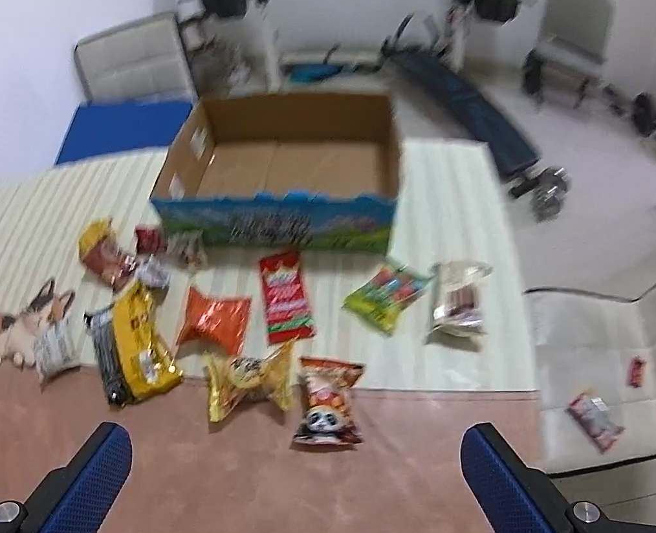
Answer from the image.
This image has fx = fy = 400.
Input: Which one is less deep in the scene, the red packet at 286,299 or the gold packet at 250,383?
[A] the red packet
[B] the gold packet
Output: [B] the gold packet
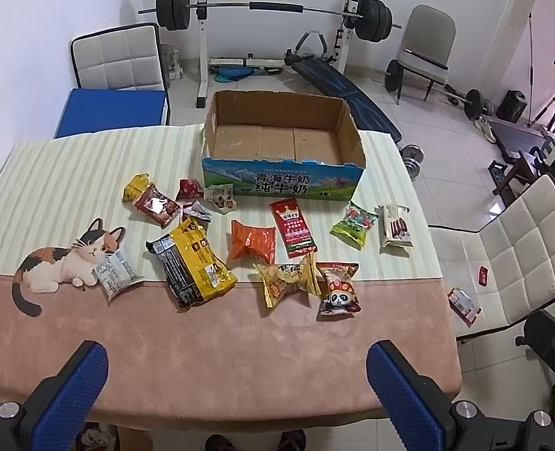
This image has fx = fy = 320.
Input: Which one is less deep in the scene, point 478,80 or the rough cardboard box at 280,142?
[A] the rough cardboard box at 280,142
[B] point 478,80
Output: [A] the rough cardboard box at 280,142
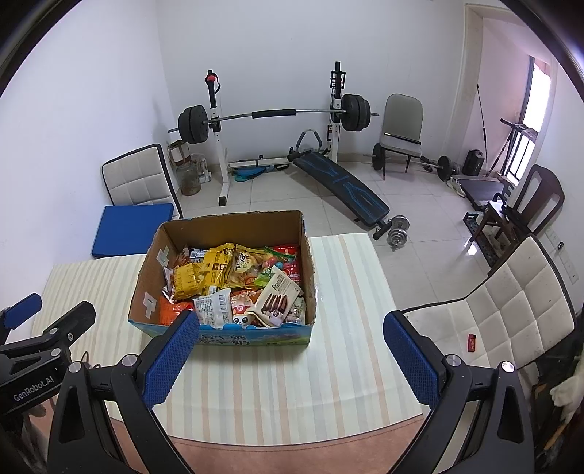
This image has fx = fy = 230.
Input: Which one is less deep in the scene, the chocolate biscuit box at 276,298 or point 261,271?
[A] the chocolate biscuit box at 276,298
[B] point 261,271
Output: [A] the chocolate biscuit box at 276,298
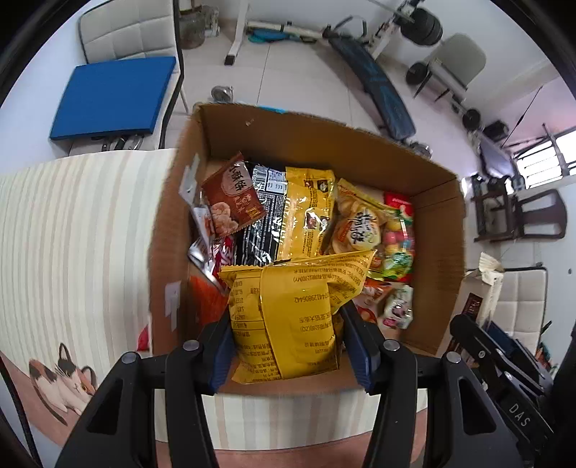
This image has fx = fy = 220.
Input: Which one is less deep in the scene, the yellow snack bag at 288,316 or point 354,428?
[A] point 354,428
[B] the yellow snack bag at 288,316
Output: [B] the yellow snack bag at 288,316
